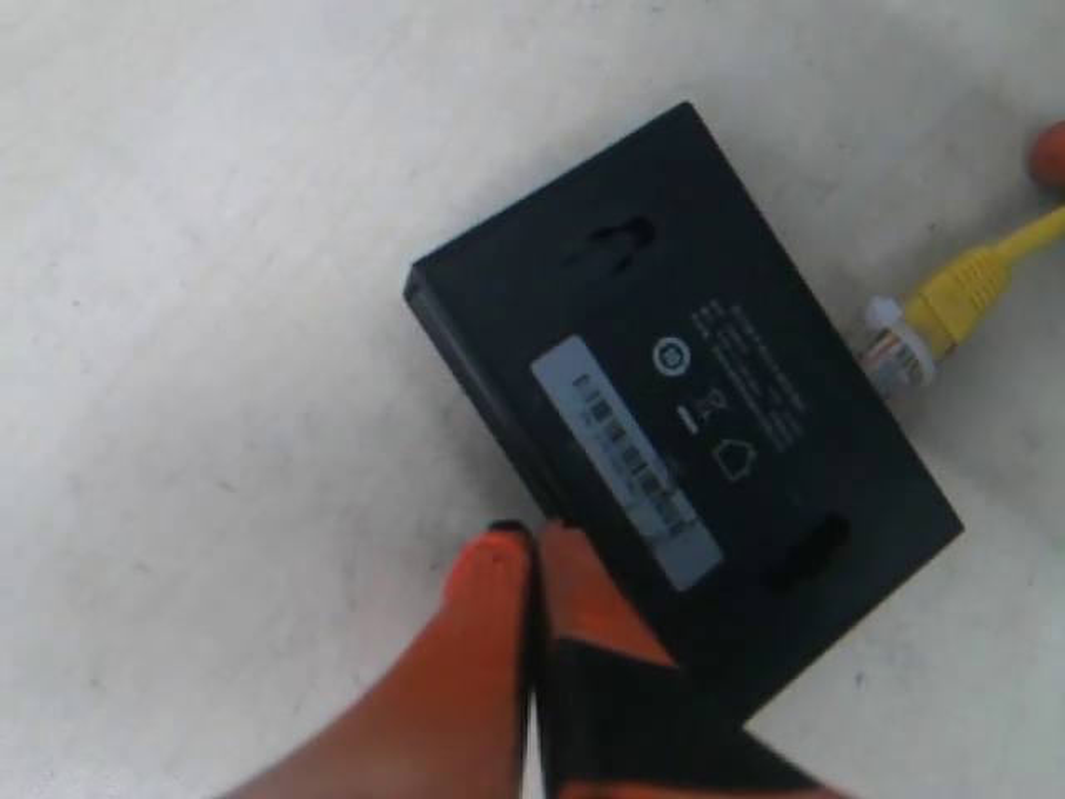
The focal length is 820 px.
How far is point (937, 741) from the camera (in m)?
0.145
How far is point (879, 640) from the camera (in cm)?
14.7
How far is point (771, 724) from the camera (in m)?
0.138
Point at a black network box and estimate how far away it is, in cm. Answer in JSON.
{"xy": [683, 401], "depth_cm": 11.8}
